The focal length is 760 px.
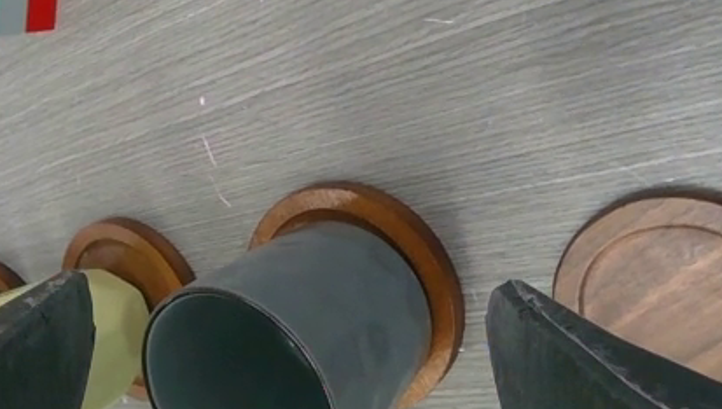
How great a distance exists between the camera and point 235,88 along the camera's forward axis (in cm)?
35.6

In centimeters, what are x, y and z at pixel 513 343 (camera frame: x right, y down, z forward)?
(2.6, 2.4, 13.3)

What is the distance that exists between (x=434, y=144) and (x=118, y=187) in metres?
0.196

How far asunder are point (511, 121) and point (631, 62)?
4.8cm

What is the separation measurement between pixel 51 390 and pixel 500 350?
0.080m

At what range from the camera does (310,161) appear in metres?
0.346

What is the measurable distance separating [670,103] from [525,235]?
7.3 centimetres

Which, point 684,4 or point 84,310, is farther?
point 684,4

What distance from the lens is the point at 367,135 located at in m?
0.327

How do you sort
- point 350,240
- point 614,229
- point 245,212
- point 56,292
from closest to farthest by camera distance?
point 56,292 < point 614,229 < point 350,240 < point 245,212

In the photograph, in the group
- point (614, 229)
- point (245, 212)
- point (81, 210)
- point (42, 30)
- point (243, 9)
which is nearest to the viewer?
point (614, 229)

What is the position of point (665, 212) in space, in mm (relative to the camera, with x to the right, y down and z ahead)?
(105, 3, 269)

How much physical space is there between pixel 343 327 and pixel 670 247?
0.388ft

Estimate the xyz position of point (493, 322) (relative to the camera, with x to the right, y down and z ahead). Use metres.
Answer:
(0.025, 0.023, 0.147)

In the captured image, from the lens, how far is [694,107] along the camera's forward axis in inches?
10.30

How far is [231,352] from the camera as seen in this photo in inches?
11.98

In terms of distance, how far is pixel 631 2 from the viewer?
0.262 m

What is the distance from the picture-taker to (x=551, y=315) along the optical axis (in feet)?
0.395

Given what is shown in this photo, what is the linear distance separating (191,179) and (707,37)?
0.799ft

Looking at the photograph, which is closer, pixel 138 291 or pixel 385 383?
pixel 385 383

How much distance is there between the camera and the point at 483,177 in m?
0.306

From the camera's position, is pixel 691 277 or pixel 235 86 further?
pixel 235 86

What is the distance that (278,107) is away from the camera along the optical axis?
0.346 m
